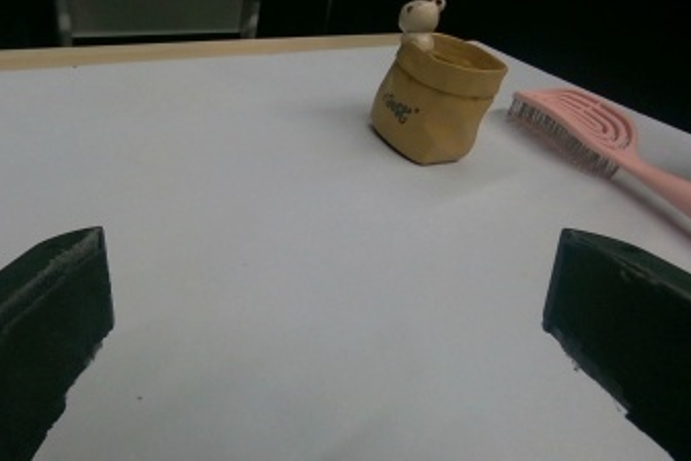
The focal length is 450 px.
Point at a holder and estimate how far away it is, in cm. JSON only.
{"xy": [437, 97], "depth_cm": 30.7}
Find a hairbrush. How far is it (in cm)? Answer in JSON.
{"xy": [613, 153], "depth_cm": 37.1}
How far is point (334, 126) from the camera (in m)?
0.365
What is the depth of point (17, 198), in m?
0.234
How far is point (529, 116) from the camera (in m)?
0.437
